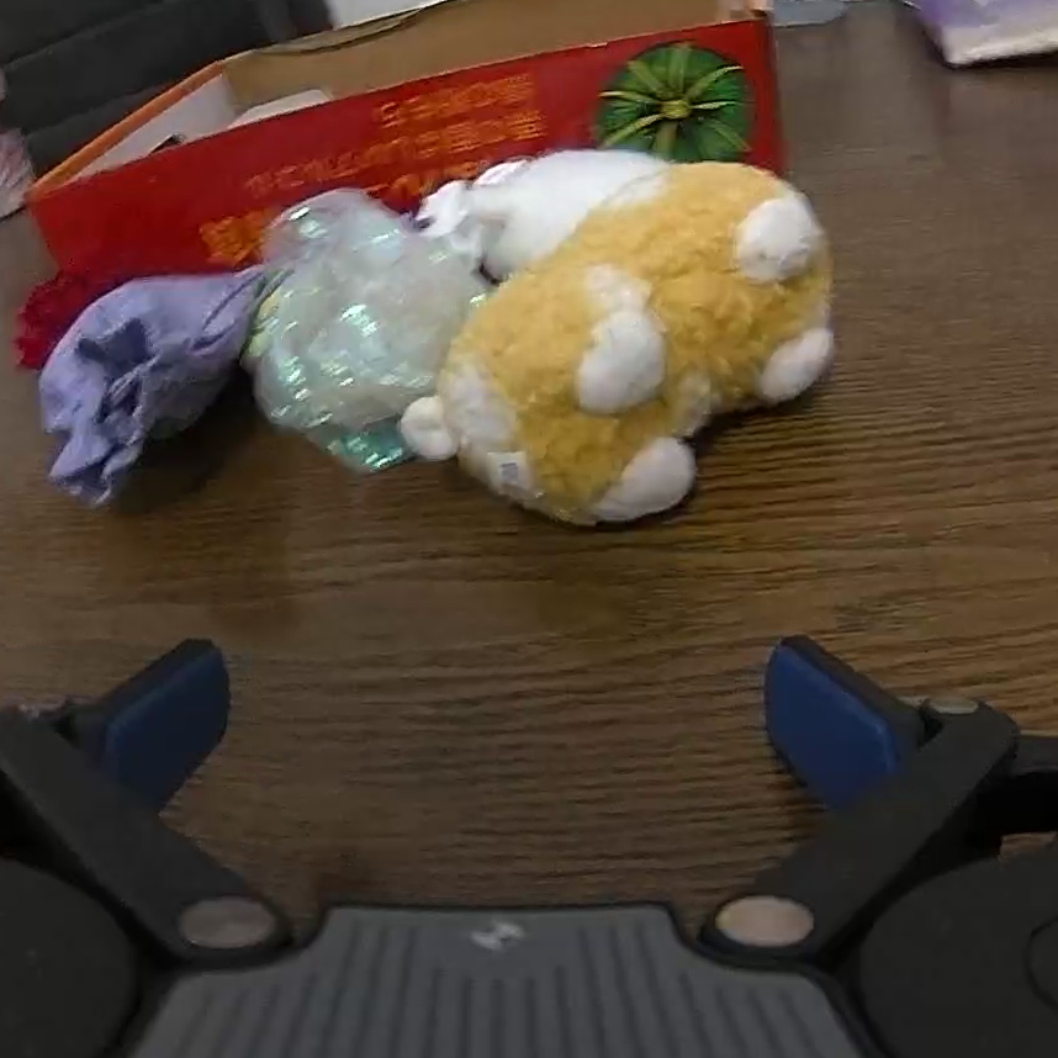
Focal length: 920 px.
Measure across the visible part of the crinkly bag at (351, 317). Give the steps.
Actual size ~ 6.4 cm
Opposite edges: (299, 434), (398, 213)
Size in pixels = sqrt((398 - 299)**2 + (434 - 213)**2) = 242 px
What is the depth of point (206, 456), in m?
0.277
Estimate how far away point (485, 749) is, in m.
0.165
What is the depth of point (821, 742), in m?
0.106
